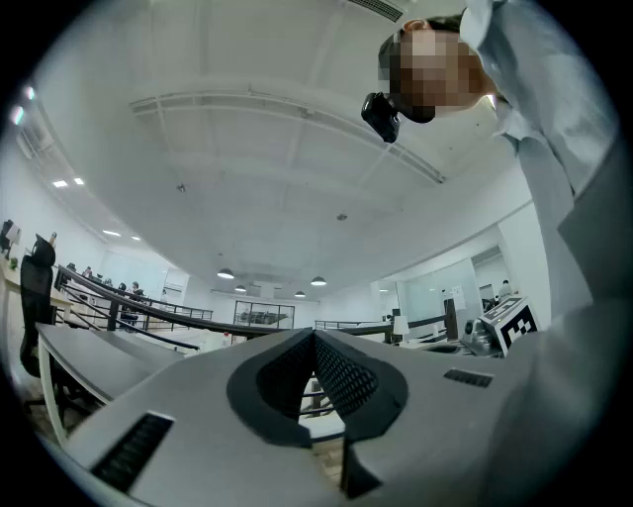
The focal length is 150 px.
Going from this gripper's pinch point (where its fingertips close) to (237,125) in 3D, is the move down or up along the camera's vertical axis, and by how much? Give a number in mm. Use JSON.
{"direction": "up", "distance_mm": 2055}

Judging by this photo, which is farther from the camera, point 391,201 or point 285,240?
point 285,240

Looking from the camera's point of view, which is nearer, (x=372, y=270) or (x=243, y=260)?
(x=372, y=270)

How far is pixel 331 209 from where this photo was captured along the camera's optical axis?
3545 mm

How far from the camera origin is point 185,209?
3.180 metres

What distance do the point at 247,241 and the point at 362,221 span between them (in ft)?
12.061

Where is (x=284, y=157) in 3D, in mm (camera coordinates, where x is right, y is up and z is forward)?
(-582, 1692, 2384)

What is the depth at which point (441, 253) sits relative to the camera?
2.493 metres

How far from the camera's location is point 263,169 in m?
2.567

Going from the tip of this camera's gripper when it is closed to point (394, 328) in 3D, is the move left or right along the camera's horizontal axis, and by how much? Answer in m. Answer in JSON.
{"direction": "right", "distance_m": 0.764}

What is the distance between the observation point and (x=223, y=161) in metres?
2.311

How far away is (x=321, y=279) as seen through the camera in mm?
5055

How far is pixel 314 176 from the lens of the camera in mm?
2732

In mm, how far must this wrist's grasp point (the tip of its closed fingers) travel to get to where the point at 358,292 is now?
5582

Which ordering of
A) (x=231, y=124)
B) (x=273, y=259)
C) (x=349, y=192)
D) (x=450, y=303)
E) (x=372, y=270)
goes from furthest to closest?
(x=273, y=259), (x=372, y=270), (x=349, y=192), (x=450, y=303), (x=231, y=124)

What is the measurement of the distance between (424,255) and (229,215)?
4.832m

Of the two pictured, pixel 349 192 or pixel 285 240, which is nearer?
pixel 349 192

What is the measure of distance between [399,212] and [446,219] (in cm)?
123.0

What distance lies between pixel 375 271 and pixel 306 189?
287.2cm

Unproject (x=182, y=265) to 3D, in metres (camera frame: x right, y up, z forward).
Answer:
(-4.349, -0.437, 3.867)

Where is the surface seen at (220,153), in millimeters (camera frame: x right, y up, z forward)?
(-1771, 1803, 2159)

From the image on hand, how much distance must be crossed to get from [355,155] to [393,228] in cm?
211.2

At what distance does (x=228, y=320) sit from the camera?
5.668m

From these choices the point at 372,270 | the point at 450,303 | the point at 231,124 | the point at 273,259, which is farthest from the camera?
the point at 273,259

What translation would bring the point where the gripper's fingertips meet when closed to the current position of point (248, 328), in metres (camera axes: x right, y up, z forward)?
(-0.553, -0.554, 0.950)

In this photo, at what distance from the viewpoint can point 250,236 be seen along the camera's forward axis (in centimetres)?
450.7

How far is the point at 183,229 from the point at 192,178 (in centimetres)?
181.9
